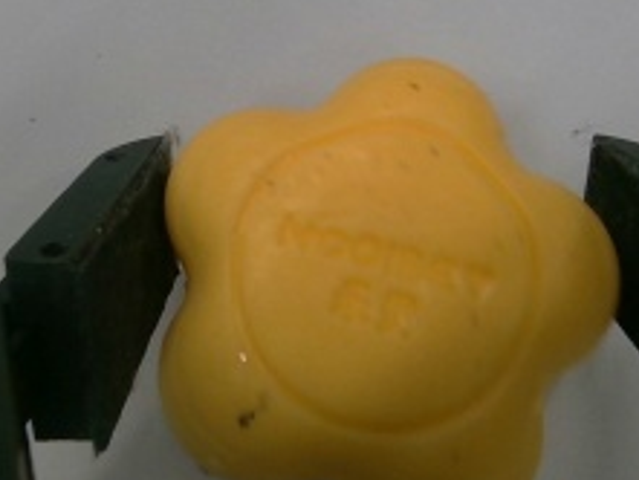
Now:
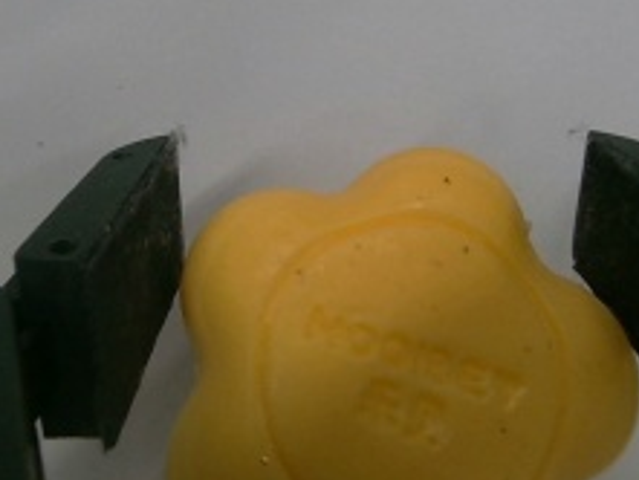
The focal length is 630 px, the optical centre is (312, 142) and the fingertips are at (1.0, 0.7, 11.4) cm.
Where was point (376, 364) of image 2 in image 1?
[349, 266]
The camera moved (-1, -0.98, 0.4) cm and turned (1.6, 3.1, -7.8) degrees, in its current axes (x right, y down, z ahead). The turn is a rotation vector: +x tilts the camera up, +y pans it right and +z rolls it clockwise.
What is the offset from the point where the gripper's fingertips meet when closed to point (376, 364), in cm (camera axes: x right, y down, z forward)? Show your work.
Same point in image 1: (349, 266)
Lens distortion: small
Corrected for the turn = (349, 266) rotated by (-1.6, -3.1, 7.8) degrees = (297, 286)
Disparity in x = 297 - 376 = -79 px
Pixels from centre = 297 - 312 = -15 px
Depth = (focal length * move right - pixels from centre * move ahead) / disparity = (630 * (-1) - (-15) * 0.4) / (-79) = (-630 - (-6)) / (-79) = -624 / (-79) = 7.9 cm
Right of the camera = (x - centre x) * depth / focal length = (376 - 312) * 7.9 / 630 = 0.8 cm
Down from the camera = (y - centre y) * depth / focal length = (364 - 142) * 7.9 / 630 = 2.8 cm
Offset = (right, down, depth) - fingertips = (0.8, 2.8, 7.9) - (1.0, 0.7, 11.4) = (-0.2, 2.1, -3.5) cm
Would the fingertips close on that exact spot? maybe
